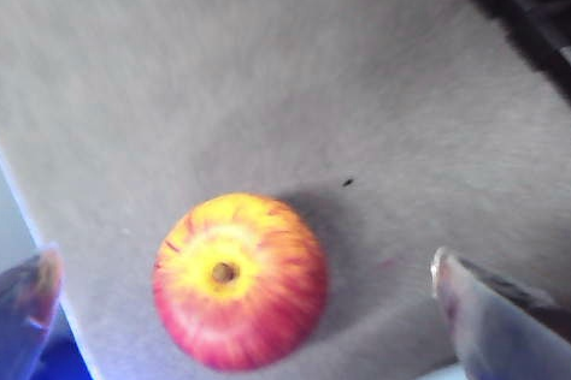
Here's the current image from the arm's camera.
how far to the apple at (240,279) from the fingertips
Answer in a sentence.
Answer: The distance from the fingertips to the apple at (240,279) is 6.8 cm.
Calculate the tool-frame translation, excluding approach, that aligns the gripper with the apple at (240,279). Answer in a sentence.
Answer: Aligning the claw with the apple at (240,279) in the end effector's frame takes 0.4 cm to the left and 4.1 cm down.
